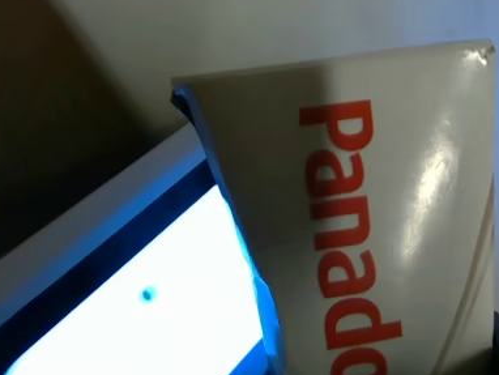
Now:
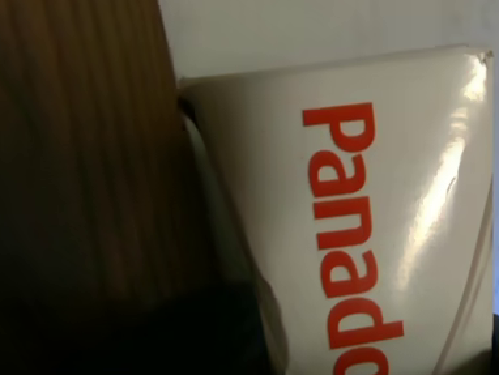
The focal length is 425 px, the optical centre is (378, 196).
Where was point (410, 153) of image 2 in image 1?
moved
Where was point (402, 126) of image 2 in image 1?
moved
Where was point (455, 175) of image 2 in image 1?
moved
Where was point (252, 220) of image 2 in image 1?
moved
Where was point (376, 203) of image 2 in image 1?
moved
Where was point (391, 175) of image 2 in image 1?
moved
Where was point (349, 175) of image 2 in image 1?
moved
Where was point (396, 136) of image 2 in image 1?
moved
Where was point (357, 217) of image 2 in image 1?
moved
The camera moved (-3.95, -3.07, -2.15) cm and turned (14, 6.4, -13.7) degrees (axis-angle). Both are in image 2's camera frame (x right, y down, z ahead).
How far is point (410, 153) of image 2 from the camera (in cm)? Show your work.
In image 1: it moved, so can't triangulate
Depth by eye ≈ 6.9 cm
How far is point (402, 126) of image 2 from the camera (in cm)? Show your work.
In image 1: it moved, so can't triangulate
Depth by eye ≈ 6.8 cm
